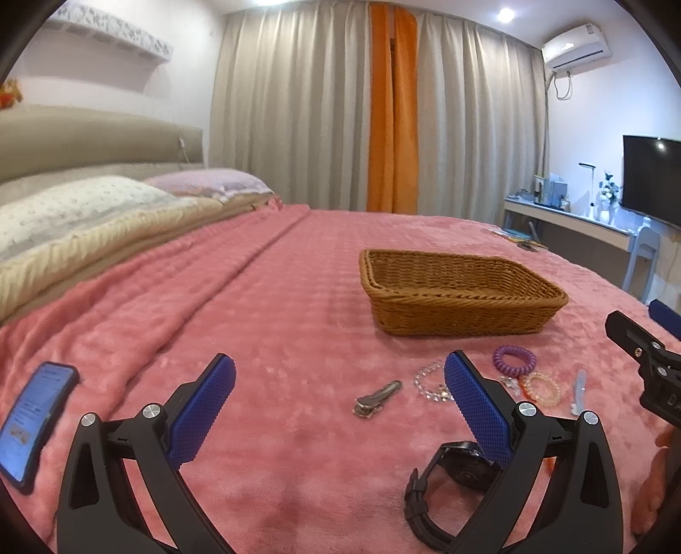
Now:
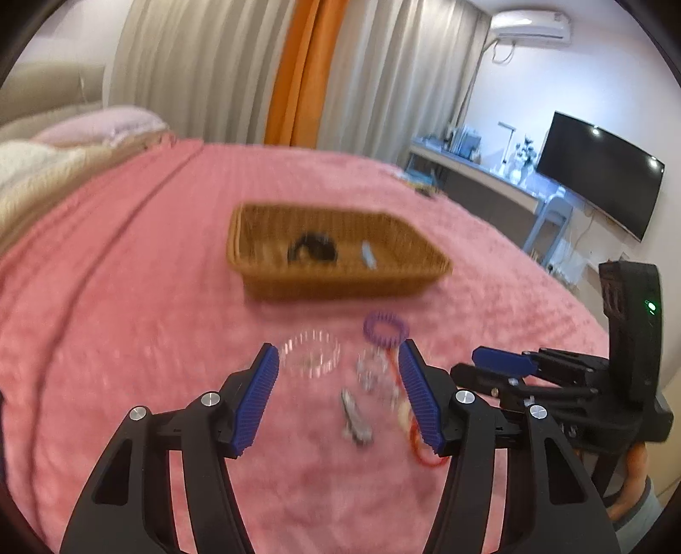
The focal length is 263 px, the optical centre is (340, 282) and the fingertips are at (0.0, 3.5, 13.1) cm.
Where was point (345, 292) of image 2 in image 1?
[472, 328]
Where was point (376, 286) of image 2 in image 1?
[500, 322]
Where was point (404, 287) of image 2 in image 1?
[525, 323]
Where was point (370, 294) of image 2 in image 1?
[495, 331]
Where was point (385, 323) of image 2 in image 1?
[513, 355]
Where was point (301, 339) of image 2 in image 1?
[434, 368]
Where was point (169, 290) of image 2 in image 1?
[295, 321]
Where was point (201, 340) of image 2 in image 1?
[332, 366]
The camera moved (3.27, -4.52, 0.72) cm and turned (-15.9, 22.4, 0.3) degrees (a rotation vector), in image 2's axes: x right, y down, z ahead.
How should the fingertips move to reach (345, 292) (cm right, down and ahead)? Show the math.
In image 1: (472, 328)
Lens distortion: too large to triangulate
Depth ≈ 31.4 cm
Right of the camera = (x − centre x) × depth ÷ focal length = (345 − 340) × 31.4 ÷ 263 = 0.6 cm
Down from the camera = (y − centre y) × depth ÷ focal length = (292 − 282) × 31.4 ÷ 263 = 1.2 cm
Offset = (right, down, depth) − fingertips = (0.6, 1.2, 31.4) − (0.0, 3.5, 13.1) = (0.6, -2.3, 18.3) cm
If I closed now, would that point be between the fingertips? no
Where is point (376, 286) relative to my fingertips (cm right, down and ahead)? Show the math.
In image 1: (500, 322)
Lens distortion: too large to triangulate
Depth ≈ 31.5 cm
Right of the camera = (x − centre x) × depth ÷ focal length = (376 − 340) × 31.5 ÷ 263 = 4.3 cm
Down from the camera = (y − centre y) × depth ÷ focal length = (286 − 282) × 31.5 ÷ 263 = 0.5 cm
Offset = (right, down, depth) − fingertips = (4.3, 0.5, 31.5) − (0.0, 3.5, 13.1) = (4.3, -3.0, 18.4) cm
If I closed now, would that point be between the fingertips? no
